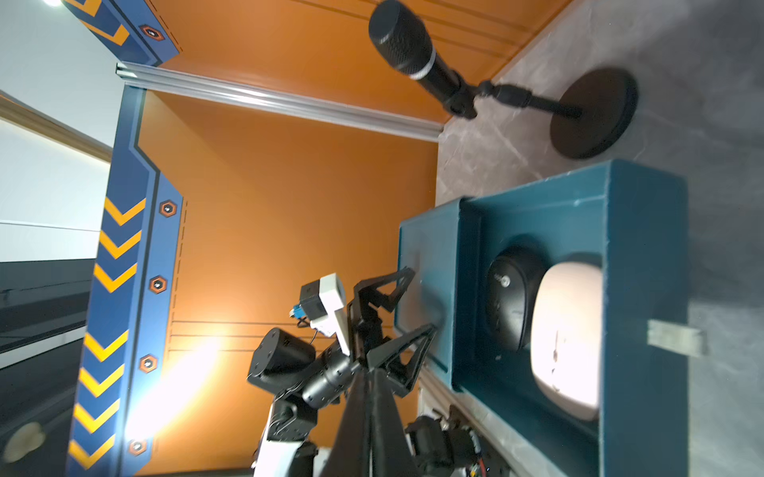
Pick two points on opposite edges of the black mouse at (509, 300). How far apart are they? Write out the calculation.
True size ≈ 9.6 cm
Endpoints: (498, 342), (524, 247)
Size in pixels = √((524 - 498)² + (342 - 247)²) = 98 px
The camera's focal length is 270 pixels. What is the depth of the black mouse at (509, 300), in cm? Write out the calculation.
Distance = focal length · true size / size in pixels = 270 · 9.6 / 98 = 26.4 cm
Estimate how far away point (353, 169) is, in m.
0.87
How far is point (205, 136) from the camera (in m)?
0.77
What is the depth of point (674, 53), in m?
0.30
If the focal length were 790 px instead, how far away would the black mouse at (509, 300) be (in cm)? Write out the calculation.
Distance = focal length · true size / size in pixels = 790 · 9.6 / 98 = 77.4 cm
